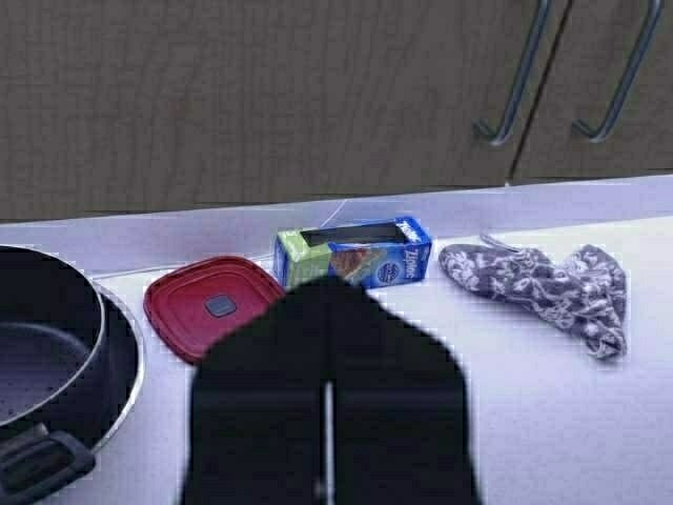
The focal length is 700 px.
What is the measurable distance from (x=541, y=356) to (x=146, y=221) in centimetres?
47.9

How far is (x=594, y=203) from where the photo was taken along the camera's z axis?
102.5 centimetres

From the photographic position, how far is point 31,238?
2.471 ft

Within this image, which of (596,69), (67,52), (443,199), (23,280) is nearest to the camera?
(67,52)

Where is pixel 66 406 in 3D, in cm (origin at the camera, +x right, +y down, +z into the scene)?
(-21.6, 10.8, 55.5)

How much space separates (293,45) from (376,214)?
521 millimetres

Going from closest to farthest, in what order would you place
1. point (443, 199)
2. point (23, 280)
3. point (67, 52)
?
1. point (67, 52)
2. point (23, 280)
3. point (443, 199)

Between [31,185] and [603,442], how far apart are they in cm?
60.8

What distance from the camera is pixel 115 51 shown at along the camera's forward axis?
0.346 meters

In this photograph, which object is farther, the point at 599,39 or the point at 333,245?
the point at 333,245

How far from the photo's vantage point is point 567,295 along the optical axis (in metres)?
0.833

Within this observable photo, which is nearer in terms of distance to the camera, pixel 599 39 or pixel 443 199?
pixel 599 39

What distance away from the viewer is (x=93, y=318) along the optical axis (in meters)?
0.681

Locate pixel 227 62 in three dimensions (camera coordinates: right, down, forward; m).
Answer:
(-0.058, -0.110, 0.368)

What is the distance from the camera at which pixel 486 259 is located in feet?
2.899

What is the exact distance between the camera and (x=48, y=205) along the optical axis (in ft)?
1.259

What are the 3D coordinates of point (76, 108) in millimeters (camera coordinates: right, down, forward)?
(-133, -83, 356)

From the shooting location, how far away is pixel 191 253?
83.6 centimetres

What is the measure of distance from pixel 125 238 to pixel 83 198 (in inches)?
16.42

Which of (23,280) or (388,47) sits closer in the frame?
(388,47)

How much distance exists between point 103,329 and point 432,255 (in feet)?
1.544

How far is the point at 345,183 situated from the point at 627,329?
0.578 m

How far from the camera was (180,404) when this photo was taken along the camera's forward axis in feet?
2.249
